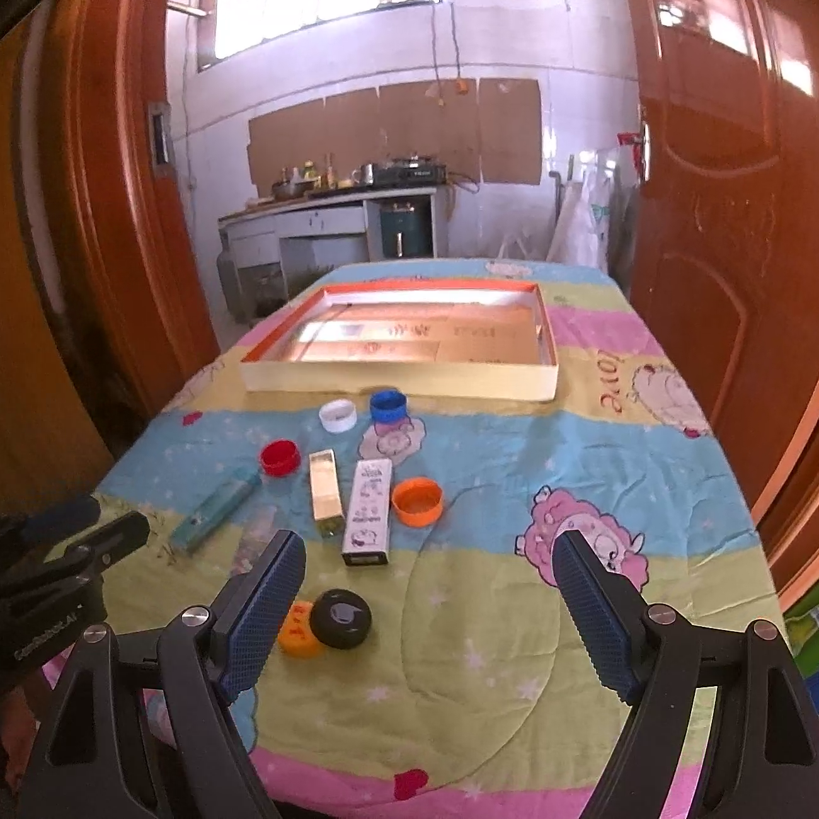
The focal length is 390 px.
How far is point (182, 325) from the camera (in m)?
0.373
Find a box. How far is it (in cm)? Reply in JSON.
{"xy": [419, 336], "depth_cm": 41.1}
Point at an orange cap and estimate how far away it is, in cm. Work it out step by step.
Location: (416, 499)
Opposite edges: (392, 502), (442, 502)
Size in pixels = 442 - 392 = 50 px
Physical size ≈ 3.1 cm
Distance from the camera = focal length · physical size / size in pixels = 390 · 3.1 / 50 = 24.2 cm
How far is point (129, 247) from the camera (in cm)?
27.6
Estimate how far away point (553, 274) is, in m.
0.617
